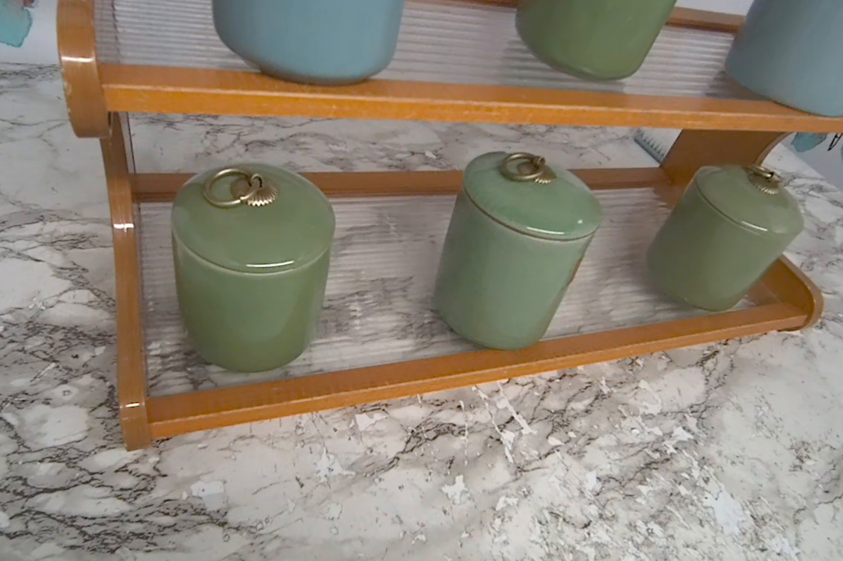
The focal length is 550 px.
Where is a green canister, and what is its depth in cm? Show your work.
Location: (252, 222)
Opposite edges: (252, 163), (252, 371)
Size in the image = 371 - 163 = 208 px
Actual size ≈ 9.6 cm
Depth = focal length * actual size / size in the image = 550 * 9.6 / 208 = 25.4 cm
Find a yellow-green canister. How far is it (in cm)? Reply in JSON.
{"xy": [737, 218], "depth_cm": 35.9}
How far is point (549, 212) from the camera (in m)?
0.288
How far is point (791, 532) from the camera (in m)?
0.321
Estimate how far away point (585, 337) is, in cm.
35.8
